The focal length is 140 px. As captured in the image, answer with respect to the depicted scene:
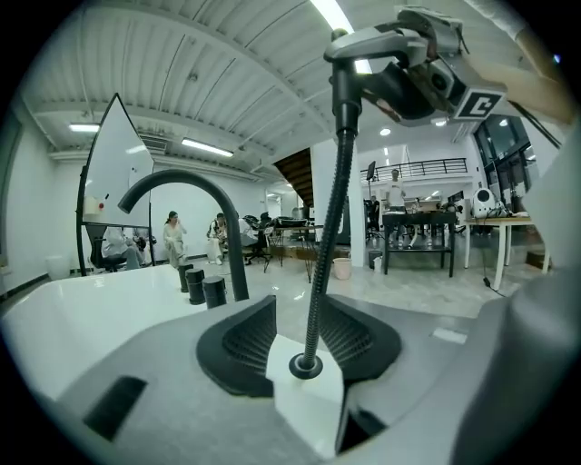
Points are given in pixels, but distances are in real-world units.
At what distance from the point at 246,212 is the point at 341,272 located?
3.808 m

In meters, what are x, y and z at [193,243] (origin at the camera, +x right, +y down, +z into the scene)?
(-2.756, 0.369, 3.250)

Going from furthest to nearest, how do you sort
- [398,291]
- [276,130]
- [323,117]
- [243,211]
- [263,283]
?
[243,211], [276,130], [323,117], [263,283], [398,291]

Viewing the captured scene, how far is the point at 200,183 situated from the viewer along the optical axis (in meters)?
0.214

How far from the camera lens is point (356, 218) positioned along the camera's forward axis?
7.582 feet

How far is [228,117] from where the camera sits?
2038 millimetres

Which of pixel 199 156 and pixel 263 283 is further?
pixel 199 156

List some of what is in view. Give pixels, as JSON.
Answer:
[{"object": "ribbed black hose", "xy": [331, 227]}, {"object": "black ring", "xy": [306, 366]}]

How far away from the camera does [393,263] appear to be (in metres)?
2.036

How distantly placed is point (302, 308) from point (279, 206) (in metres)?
4.514

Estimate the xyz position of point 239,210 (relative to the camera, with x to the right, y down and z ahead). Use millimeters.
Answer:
(-1851, -673, 4363)

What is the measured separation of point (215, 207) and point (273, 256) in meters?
2.292

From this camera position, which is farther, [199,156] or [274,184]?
[274,184]

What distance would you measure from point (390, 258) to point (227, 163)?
4922 millimetres

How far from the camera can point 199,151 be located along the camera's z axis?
291.9 centimetres

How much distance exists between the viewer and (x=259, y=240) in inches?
117.69

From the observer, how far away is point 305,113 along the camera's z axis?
217.2cm

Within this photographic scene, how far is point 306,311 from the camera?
114.3 centimetres
